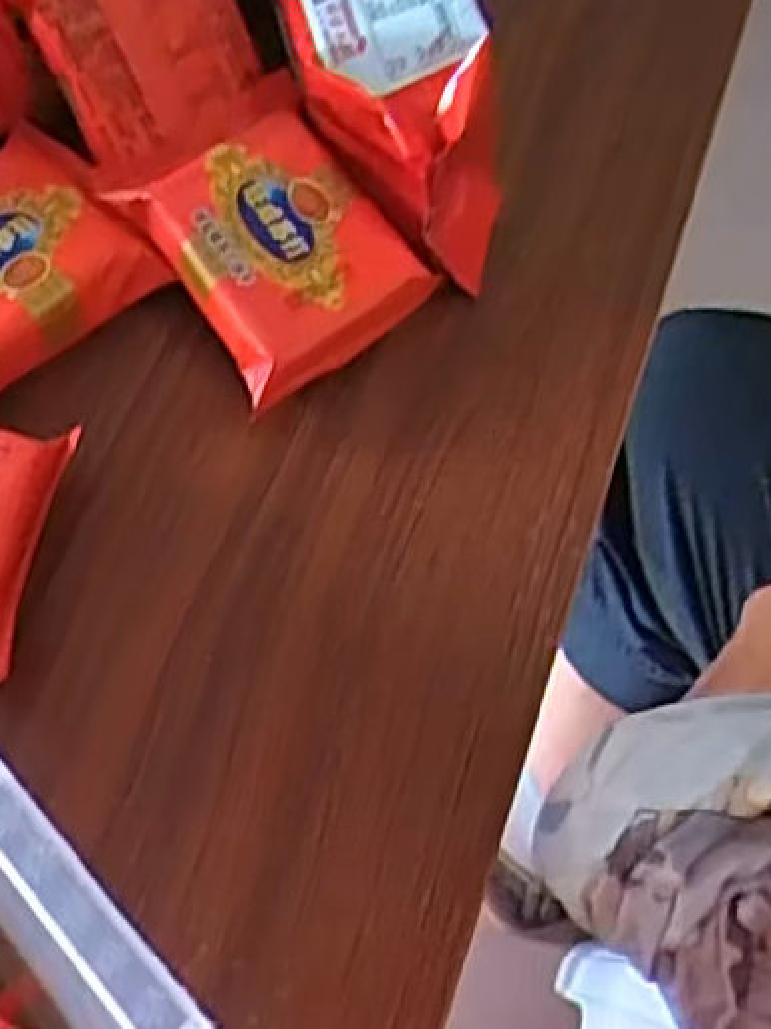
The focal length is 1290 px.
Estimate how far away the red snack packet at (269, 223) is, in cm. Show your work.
Edge pixels: (202, 126), (360, 351)
Physical size ≈ 7.9 cm
Size in the image = √((360 − 202)² + (351 − 126)²) = 275 px
Distance = focal length × physical size ÷ size in the image = 1290 × 7.9 ÷ 275 = 37.1 cm
